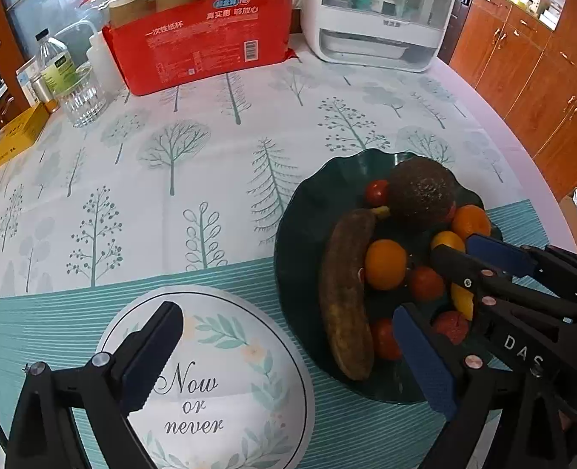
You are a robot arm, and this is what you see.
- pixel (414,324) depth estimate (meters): 0.089
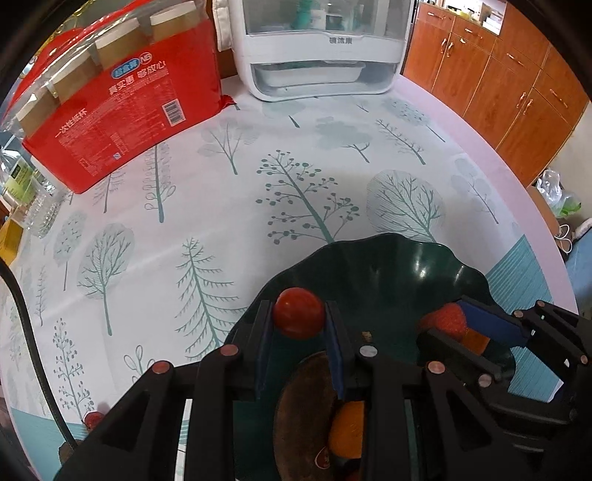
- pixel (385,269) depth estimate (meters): 0.159
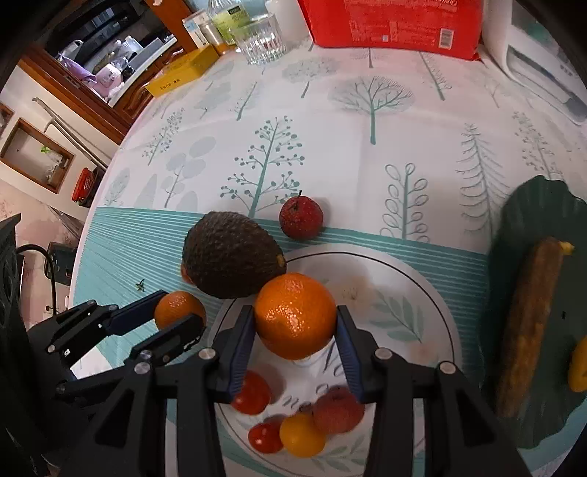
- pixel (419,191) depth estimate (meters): 0.156
